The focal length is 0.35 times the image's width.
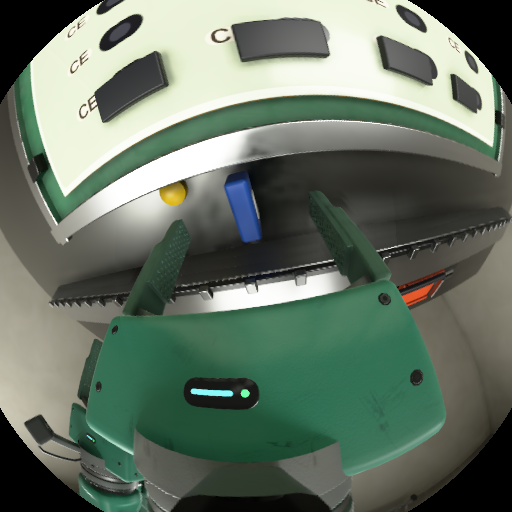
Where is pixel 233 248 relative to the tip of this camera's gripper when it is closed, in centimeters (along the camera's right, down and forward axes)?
(-1.8, 2.4, 6.9)

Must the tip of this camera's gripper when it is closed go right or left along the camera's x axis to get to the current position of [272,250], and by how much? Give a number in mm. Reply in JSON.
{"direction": "right", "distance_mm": 27}

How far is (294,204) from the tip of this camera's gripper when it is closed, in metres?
0.065

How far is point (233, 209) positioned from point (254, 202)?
0.021m

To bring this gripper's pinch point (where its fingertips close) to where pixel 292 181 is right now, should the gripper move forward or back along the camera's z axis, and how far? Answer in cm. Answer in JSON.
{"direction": "forward", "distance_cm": 2.0}

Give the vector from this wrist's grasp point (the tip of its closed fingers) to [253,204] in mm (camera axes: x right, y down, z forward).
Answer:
(7, -11, 5)

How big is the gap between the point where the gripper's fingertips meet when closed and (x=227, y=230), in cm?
6.1

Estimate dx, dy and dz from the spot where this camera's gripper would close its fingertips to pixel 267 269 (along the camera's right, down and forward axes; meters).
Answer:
(0.020, 0.046, 0.033)

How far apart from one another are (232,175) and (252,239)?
62mm

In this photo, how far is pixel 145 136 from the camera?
0.314 ft

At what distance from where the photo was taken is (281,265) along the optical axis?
0.576ft

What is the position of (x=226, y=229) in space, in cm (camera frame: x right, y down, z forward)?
(-3.3, -3.0, 19.7)

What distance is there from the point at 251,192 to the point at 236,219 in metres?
0.027

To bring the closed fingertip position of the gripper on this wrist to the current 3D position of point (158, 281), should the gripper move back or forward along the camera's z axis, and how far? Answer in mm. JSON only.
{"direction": "back", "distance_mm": 46}

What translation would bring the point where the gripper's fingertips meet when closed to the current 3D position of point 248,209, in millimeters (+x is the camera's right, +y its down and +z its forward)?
(2, -6, 5)

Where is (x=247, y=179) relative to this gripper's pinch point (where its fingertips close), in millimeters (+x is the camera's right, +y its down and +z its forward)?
(2, -30, -5)

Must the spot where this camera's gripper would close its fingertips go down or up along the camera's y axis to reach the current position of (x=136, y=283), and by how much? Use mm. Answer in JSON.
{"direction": "down", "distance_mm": 49}

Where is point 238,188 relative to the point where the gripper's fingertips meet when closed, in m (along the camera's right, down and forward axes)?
(-0.005, -0.020, -0.008)

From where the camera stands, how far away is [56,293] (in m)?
0.241

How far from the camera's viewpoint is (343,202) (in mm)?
178
